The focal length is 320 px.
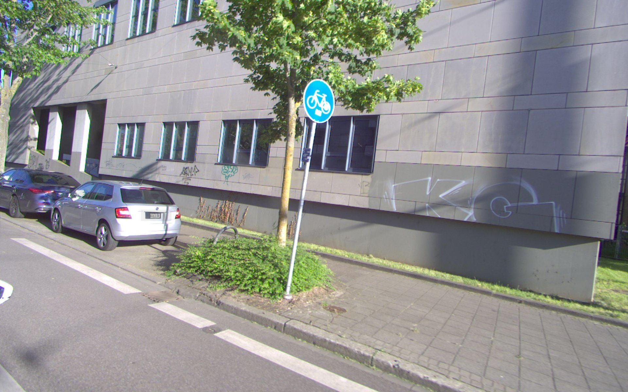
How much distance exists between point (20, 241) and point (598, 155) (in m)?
12.2

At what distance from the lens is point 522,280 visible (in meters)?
7.33

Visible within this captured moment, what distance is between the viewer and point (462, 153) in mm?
7968

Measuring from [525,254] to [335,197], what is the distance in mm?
4996

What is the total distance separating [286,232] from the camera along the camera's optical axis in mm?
5829

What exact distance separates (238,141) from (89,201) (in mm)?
5763

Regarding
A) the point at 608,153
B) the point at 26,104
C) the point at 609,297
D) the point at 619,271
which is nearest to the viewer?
the point at 608,153

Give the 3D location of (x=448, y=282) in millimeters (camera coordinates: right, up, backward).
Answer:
(2792, -1572, -6786)

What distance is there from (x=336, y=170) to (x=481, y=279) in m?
4.81

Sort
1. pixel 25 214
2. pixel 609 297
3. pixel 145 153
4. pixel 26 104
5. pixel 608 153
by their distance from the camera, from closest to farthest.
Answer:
pixel 608 153 < pixel 609 297 < pixel 25 214 < pixel 145 153 < pixel 26 104

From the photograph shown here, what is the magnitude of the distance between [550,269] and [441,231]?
2389 millimetres

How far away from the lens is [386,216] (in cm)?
908

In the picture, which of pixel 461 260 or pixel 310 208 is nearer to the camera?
pixel 461 260

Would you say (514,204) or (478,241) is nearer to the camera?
(514,204)

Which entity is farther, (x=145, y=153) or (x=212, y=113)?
(x=145, y=153)

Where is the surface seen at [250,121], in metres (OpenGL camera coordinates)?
(-2.42, 2.96, -11.92)

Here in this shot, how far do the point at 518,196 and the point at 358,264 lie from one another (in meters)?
3.93

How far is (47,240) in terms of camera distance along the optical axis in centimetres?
731

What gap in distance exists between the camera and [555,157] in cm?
699

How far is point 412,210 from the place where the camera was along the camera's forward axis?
8.55 metres

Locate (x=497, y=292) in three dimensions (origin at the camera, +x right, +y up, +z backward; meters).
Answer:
(3.63, -1.68, -6.44)

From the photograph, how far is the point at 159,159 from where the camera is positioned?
14.6 m

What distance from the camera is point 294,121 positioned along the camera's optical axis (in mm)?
5707
